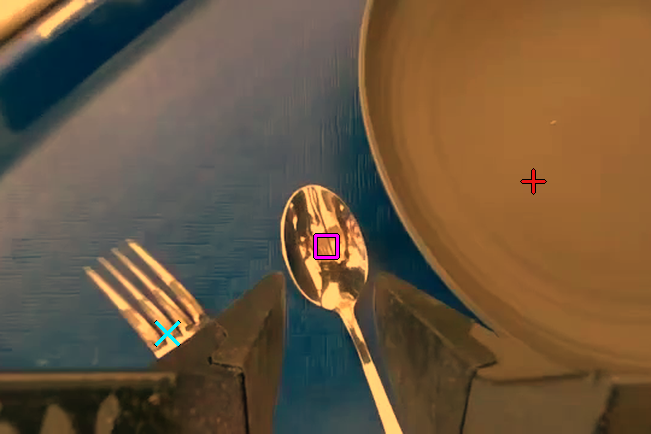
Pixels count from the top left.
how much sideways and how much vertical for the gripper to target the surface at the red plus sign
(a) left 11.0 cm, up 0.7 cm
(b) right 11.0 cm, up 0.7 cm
b

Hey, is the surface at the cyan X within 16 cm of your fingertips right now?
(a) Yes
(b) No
a

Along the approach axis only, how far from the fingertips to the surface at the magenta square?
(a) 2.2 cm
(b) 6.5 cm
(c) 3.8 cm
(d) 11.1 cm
b

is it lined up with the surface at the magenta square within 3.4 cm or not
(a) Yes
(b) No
a

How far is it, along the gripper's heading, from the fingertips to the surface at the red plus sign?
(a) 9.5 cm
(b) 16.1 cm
a

